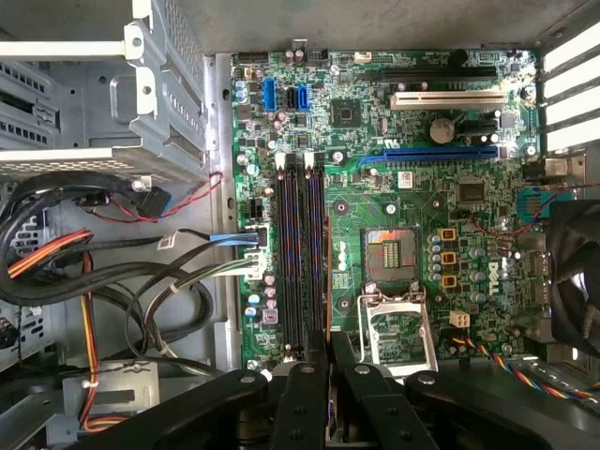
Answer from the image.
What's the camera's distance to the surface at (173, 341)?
Roughly 29.0 cm from the viewpoint.
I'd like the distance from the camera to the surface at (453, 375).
Maybe 29.5 cm.
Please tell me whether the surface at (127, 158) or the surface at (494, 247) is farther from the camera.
It would be the surface at (494, 247).
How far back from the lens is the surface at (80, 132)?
The camera is 28.4 cm from the surface at (80, 132).
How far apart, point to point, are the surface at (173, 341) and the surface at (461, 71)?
I'd say 30.5 cm.
